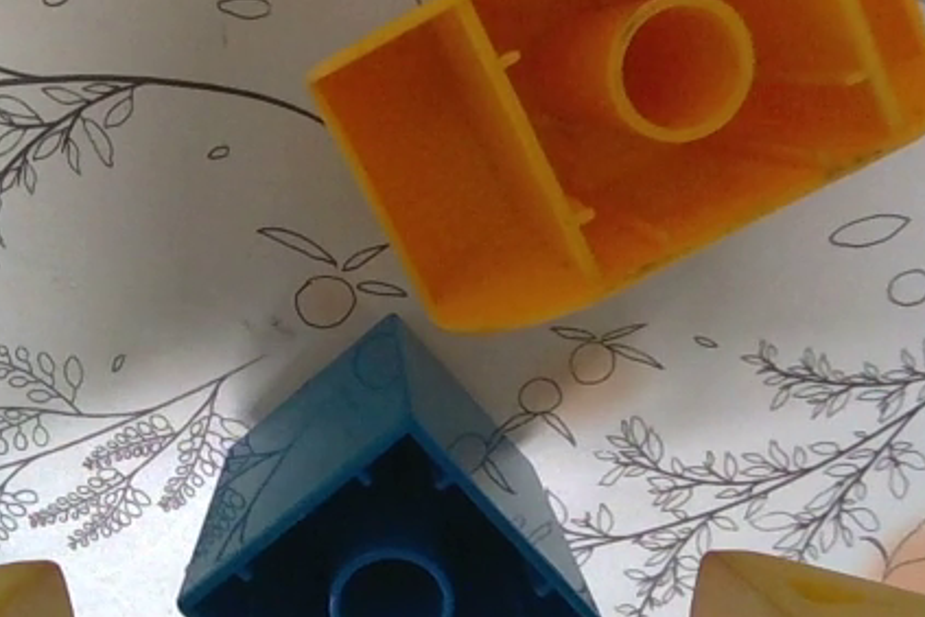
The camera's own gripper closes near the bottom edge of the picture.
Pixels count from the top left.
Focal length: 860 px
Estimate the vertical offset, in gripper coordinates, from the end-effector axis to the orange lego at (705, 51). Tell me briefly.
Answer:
Go 5.7 centimeters up.
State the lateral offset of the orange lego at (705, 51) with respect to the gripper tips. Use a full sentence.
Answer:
The left-right offset of the orange lego at (705, 51) with respect to the end effector is 3.0 centimeters right.
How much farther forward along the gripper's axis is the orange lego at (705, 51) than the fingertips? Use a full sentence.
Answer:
Measured along the approach axis, the fingertips are short of the orange lego at (705, 51) by 1.1 centimeters.
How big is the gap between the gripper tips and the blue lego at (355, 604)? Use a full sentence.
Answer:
Measured at the fingertips, my distance to the blue lego at (355, 604) is 0.4 centimeters.
